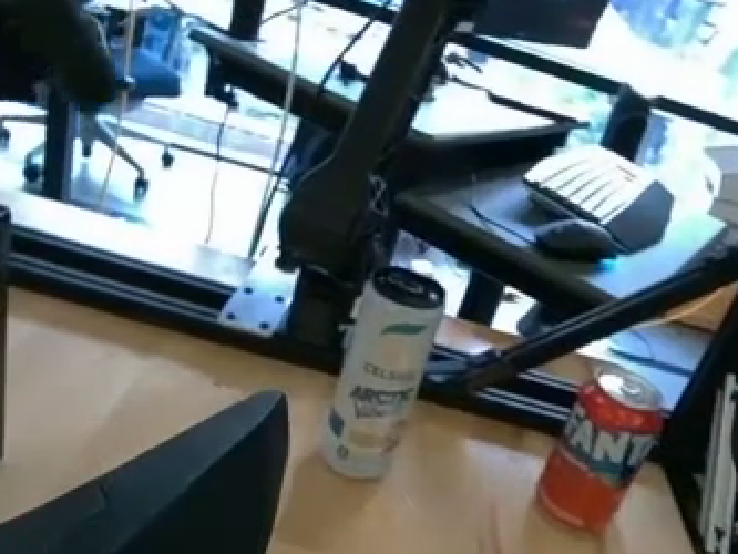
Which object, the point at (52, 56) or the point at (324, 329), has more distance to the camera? The point at (324, 329) is further away.
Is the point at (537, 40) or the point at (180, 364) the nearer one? The point at (180, 364) is closer to the camera.
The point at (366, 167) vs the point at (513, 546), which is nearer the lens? I'd say the point at (513, 546).
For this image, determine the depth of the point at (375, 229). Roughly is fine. The camera is 62 centimeters from the point at (375, 229).
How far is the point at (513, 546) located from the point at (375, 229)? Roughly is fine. My estimate is 28 centimeters.
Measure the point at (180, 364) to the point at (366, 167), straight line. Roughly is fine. Approximately 23 centimeters.
